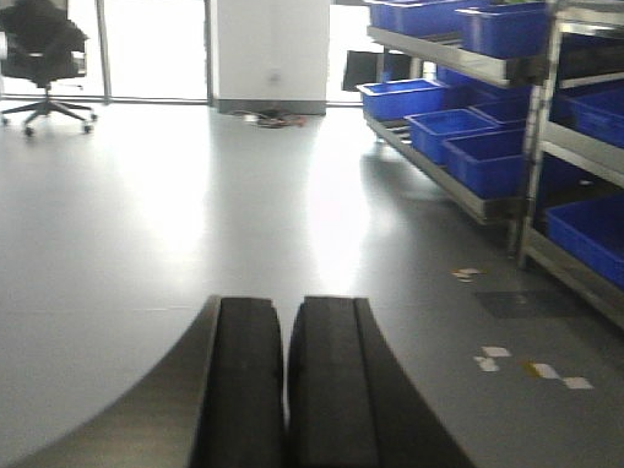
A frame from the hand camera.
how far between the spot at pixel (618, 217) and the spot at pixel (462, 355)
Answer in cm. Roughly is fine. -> 92 cm
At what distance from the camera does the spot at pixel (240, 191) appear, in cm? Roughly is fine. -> 293 cm
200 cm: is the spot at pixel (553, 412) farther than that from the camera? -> nope
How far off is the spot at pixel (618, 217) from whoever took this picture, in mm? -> 2289 mm
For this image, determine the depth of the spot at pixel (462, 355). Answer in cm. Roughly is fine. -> 180 cm
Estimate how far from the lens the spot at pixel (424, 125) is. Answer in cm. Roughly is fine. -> 315 cm
